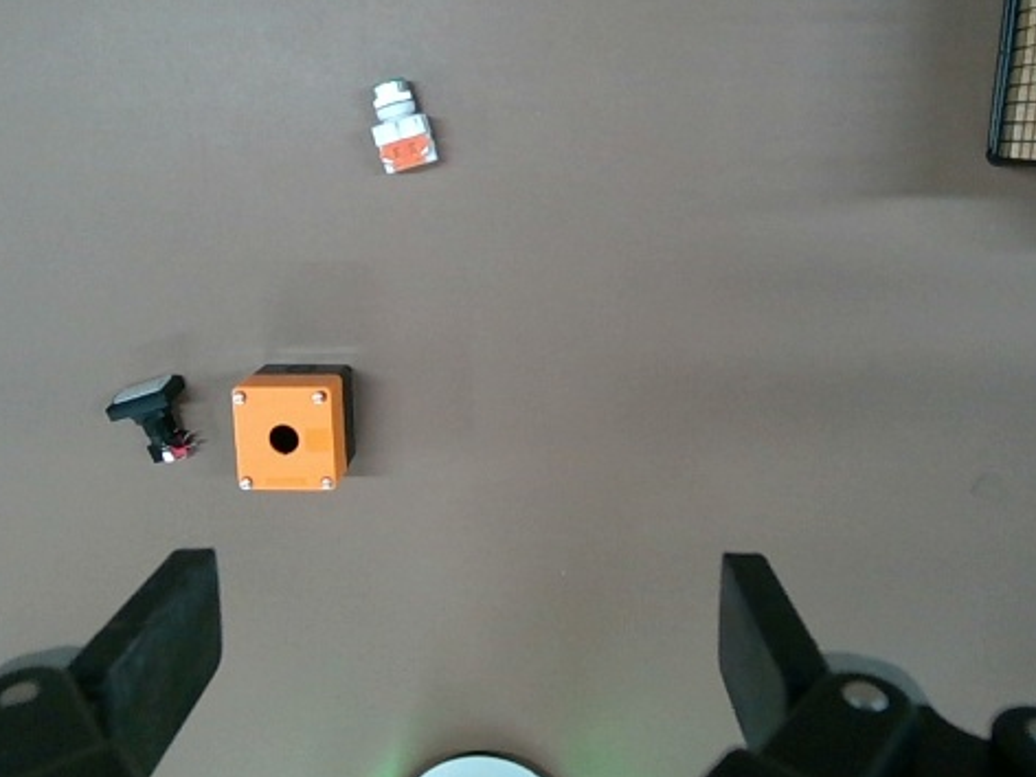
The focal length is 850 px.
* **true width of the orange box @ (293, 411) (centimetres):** 8
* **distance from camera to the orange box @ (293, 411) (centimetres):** 60
